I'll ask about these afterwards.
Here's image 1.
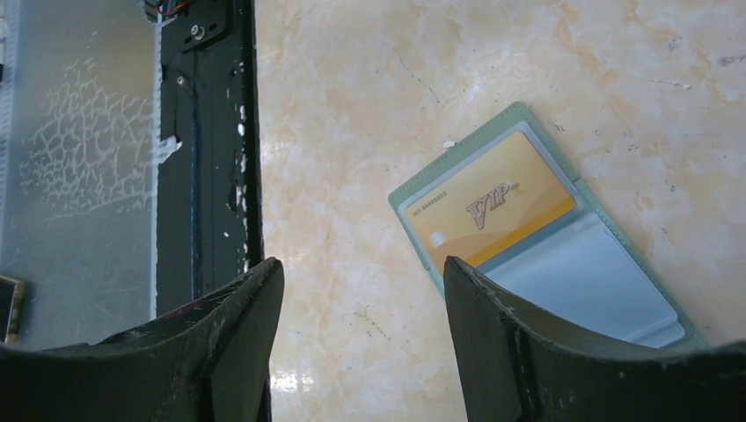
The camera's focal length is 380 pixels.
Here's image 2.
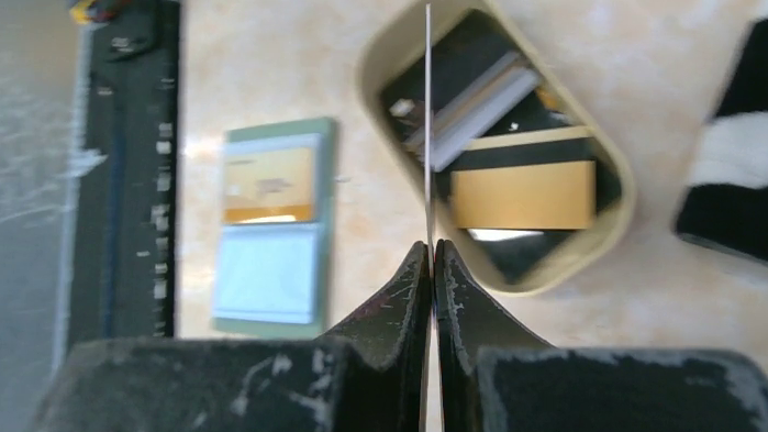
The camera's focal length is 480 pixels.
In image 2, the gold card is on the left.
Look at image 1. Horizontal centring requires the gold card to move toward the left.
